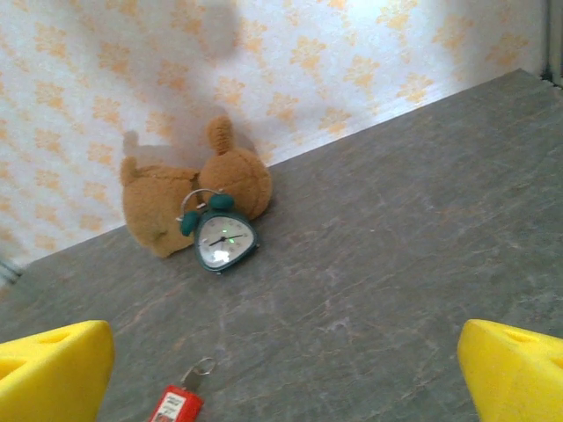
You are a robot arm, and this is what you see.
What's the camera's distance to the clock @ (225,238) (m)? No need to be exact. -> It's 0.47 m away.
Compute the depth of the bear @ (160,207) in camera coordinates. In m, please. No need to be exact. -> The camera is 0.52 m from the bear @ (160,207).
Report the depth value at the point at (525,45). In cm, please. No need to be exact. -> It's 53 cm away.
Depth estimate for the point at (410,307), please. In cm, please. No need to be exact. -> Approximately 33 cm.
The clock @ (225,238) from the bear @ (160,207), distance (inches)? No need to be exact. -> Just about 5 in.
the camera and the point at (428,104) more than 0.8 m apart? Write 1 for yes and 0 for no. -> 0
